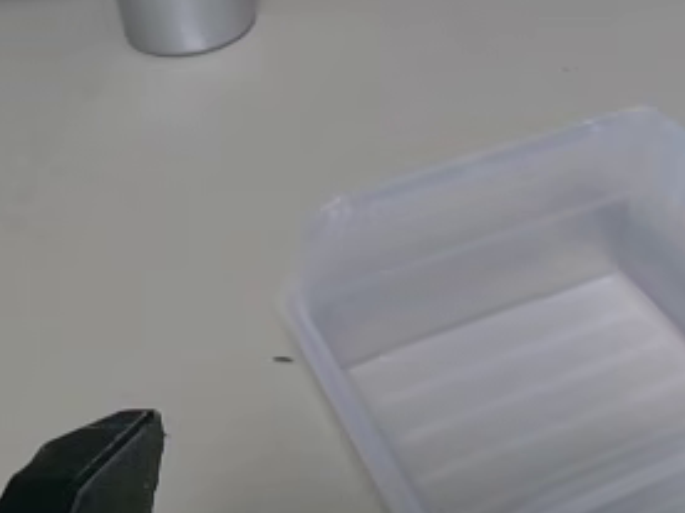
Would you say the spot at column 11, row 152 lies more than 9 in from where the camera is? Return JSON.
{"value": true}
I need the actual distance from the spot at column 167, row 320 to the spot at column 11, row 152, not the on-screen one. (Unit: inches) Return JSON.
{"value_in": 4.7}
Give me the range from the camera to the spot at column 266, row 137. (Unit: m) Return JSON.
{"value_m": 0.350}
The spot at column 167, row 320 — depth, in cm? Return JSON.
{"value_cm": 27.5}
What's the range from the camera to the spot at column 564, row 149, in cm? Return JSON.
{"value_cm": 26.8}
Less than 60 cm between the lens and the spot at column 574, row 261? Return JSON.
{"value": true}
